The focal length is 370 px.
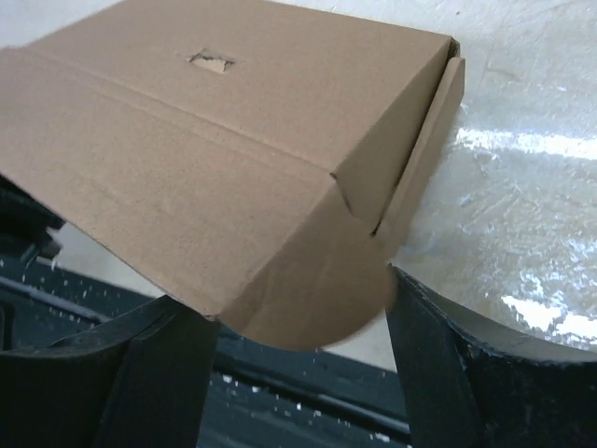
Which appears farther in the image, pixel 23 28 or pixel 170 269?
pixel 23 28

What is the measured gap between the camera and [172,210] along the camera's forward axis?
10.8cm

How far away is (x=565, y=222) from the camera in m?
0.183

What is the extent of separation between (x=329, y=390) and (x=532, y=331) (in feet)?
0.411

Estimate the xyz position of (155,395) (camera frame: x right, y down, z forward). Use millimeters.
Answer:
(-34, 37, 81)

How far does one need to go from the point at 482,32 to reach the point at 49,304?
0.407m

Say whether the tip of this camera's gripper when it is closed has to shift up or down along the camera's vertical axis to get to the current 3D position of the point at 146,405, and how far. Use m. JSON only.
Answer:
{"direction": "down", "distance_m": 0.019}

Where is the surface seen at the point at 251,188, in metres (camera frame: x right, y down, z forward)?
(-0.016, -0.012, 0.108)

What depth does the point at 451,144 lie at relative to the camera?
20.2 cm

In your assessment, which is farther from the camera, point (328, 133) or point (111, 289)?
point (111, 289)

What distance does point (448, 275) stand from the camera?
20.6 cm

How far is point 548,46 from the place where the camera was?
0.596 feet

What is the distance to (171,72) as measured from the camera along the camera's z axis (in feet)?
0.475

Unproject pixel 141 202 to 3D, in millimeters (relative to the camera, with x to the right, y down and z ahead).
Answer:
(-50, -8, 111)

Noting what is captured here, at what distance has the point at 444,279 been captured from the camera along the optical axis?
0.681 feet

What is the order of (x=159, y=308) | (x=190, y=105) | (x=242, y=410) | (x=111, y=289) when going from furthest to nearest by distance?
(x=111, y=289) → (x=242, y=410) → (x=190, y=105) → (x=159, y=308)

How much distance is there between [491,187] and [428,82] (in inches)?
3.12

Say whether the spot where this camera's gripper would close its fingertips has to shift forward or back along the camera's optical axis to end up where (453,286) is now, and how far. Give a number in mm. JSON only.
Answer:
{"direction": "forward", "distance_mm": 56}

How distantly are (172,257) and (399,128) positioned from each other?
0.092 metres

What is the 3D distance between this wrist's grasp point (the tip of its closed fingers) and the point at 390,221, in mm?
44

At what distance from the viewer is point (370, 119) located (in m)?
0.120

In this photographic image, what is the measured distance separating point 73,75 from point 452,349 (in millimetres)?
174

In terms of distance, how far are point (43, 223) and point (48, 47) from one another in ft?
0.284

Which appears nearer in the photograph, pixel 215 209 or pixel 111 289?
pixel 215 209

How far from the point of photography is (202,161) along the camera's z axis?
0.116 metres

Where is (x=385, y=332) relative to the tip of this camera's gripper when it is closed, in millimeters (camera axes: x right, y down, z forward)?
(50, 45, 73)

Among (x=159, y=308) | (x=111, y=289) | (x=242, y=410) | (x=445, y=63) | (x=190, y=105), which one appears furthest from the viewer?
(x=111, y=289)
